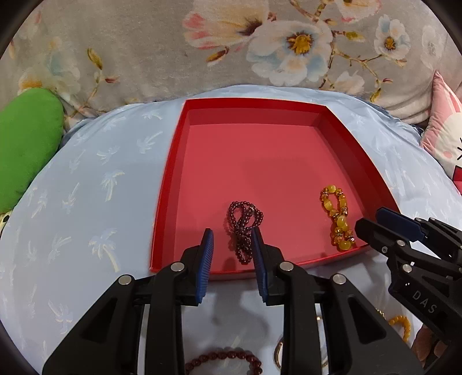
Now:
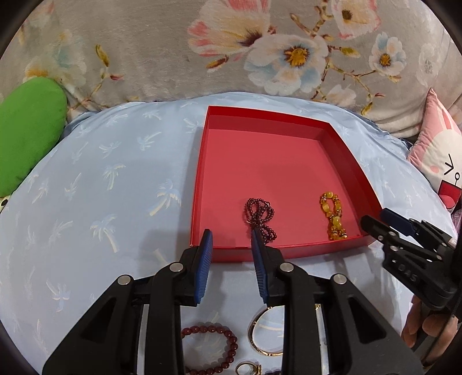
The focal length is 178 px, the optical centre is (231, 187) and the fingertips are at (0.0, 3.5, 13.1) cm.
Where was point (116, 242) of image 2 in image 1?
[117, 259]
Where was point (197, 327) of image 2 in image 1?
[215, 354]
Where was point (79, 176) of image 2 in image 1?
[77, 186]
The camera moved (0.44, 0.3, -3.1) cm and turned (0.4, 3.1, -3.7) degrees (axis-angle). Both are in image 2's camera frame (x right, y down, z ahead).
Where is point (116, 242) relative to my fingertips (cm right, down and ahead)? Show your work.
Same point in image 1: (117, 259)
Lens distortion: too large to triangulate
Depth ≈ 16.2 cm
Right of the camera ≈ -12.8 cm
Down from the camera ≈ 6.1 cm
From the fingertips = (right, down, depth) - fingertips = (-12.8, 6.1, 16.2) - (0.0, 3.5, 13.1) = (-12.8, 2.6, 3.1) cm
Would the fingertips close on that exact spot? no
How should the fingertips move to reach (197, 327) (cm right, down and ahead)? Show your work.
Same point in image 1: (215, 354)
Lens distortion: too large to triangulate
Depth ≈ 12.0 cm
Right of the camera ≈ -3.0 cm
Down from the camera ≈ 12.6 cm
From the fingertips = (right, down, depth) - fingertips = (-3.0, 12.6, 12.0) - (0.0, 3.5, 13.1) = (-3.0, 9.1, -1.1) cm
Would the fingertips close on that exact spot? no
